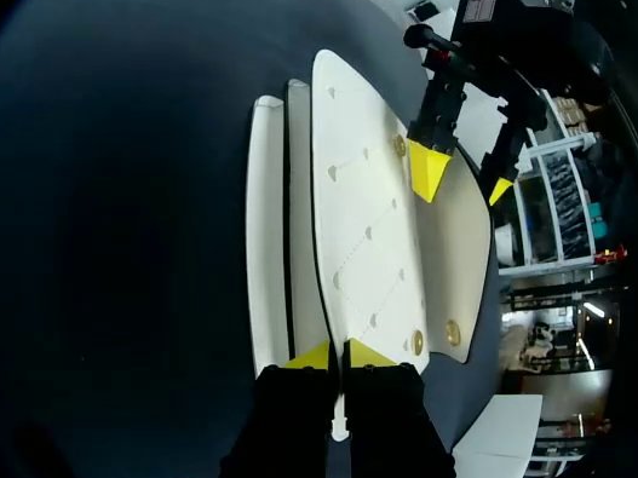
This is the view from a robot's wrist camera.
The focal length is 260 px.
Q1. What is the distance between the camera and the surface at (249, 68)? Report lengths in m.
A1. 0.159 meters

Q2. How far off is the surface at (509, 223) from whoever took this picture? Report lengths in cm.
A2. 217.8 centimeters

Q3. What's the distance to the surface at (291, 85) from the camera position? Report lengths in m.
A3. 0.181 meters

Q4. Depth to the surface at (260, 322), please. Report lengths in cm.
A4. 13.4 centimeters

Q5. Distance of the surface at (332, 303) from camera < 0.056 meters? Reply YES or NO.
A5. NO

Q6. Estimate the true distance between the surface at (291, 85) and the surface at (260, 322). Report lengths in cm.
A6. 17.7 centimeters

